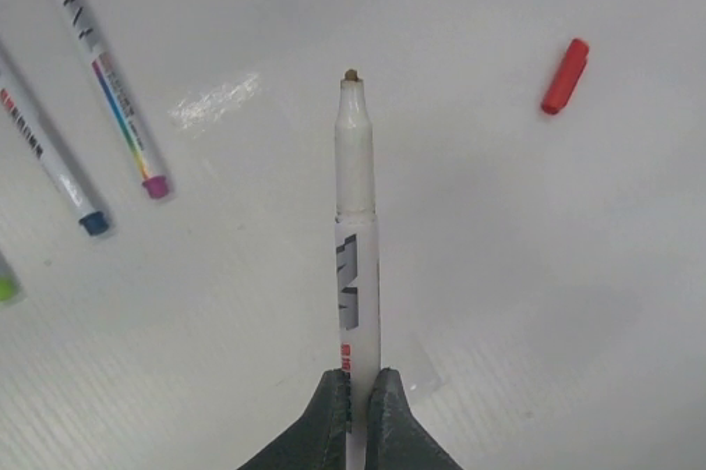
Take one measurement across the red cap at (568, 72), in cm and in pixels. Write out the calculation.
True size ≈ 4.5 cm
Edges: (548, 114), (584, 41)
Apparent size = √((584 − 548)² + (114 − 41)²) = 81 px
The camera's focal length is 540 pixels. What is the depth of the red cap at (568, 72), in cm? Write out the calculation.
Distance from the camera = focal length × true size / apparent size = 540 × 4.5 / 81 = 30.0 cm
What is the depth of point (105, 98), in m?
0.236
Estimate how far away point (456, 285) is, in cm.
28.5
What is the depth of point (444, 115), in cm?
28.3
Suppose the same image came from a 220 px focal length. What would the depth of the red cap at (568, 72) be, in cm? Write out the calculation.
Distance from the camera = focal length × true size / apparent size = 220 × 4.5 / 81 = 12.2 cm
